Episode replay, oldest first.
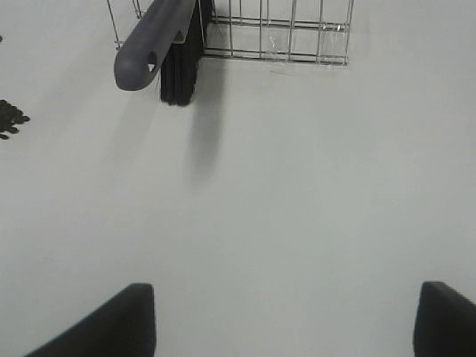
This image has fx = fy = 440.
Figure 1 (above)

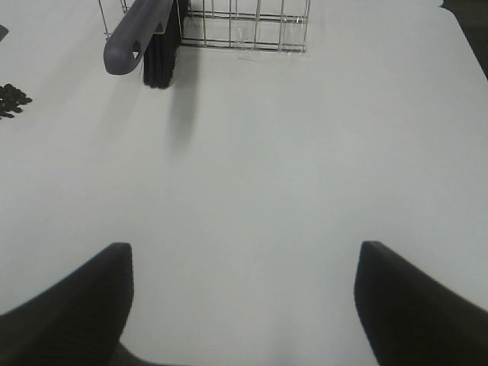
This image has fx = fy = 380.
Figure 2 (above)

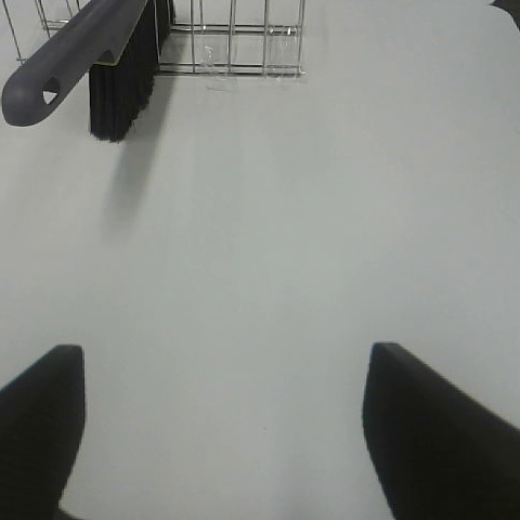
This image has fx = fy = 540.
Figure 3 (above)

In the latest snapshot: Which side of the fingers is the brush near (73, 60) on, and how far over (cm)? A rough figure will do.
left by 9 cm

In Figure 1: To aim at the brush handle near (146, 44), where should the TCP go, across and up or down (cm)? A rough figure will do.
left by 10 cm; up by 6 cm

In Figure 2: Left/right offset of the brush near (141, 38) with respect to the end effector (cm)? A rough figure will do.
left by 9 cm

